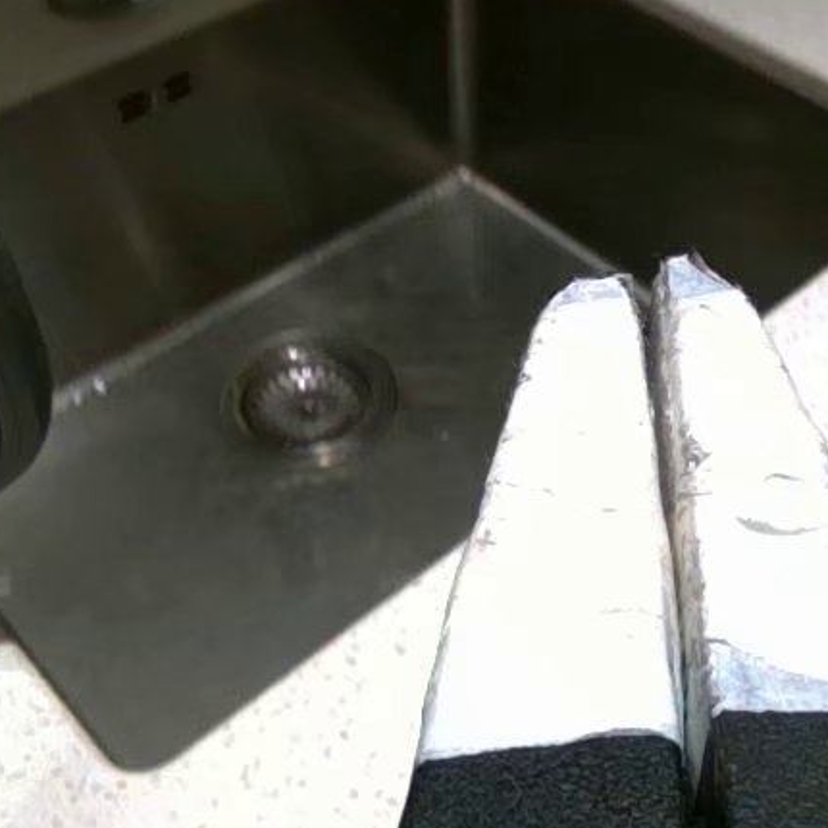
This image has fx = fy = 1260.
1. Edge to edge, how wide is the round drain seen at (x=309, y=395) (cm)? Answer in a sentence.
The physical width of the round drain seen at (x=309, y=395) comes out to 10.3 cm.
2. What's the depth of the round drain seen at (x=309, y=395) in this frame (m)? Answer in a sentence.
The round drain seen at (x=309, y=395) is at a depth of 0.794 m.
